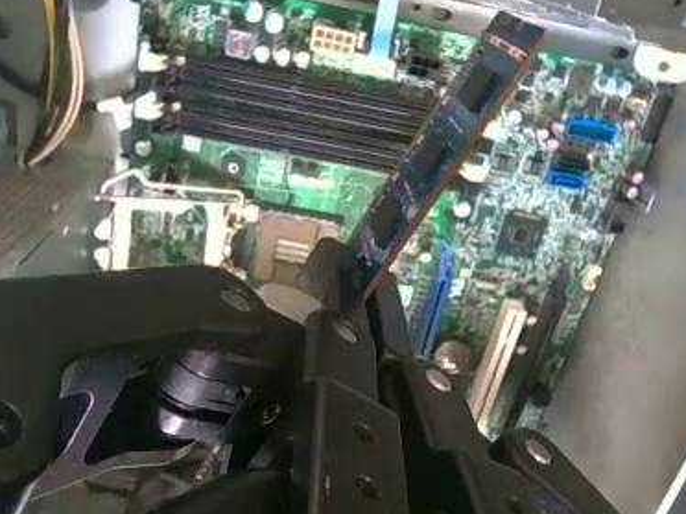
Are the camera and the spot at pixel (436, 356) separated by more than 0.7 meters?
No.
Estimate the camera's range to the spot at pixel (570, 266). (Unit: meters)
0.380
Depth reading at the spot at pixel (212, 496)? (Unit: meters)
0.078
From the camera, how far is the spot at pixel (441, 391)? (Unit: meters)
0.119
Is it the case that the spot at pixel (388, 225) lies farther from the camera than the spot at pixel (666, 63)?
No.
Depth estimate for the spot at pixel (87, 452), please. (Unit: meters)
0.093
